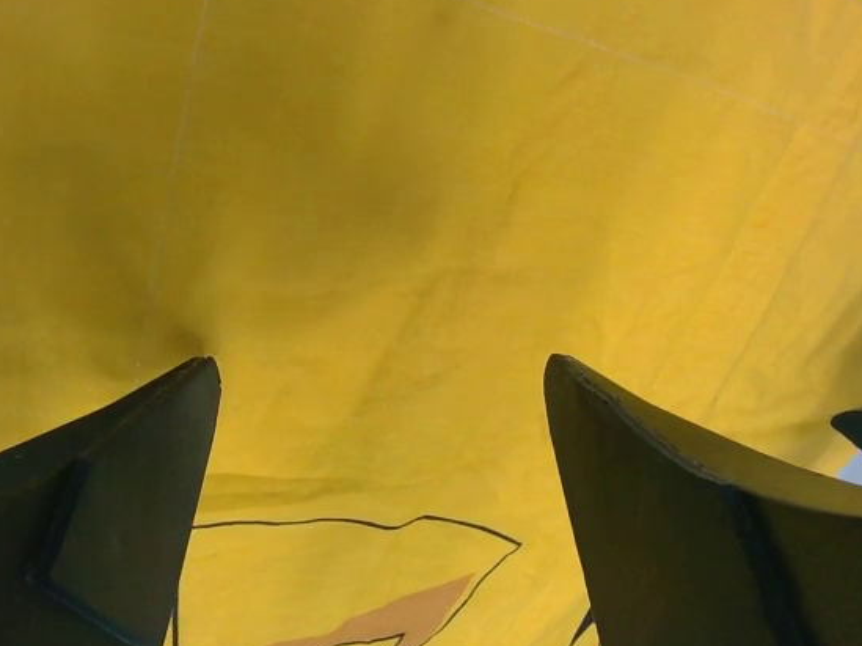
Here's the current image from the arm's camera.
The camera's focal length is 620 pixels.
would 50mm of forward travel leave the gripper short of the cloth located at (x=383, y=161)
No.
Does the direction the gripper faces take it within 10mm of the cloth located at (x=383, y=161)?
No.
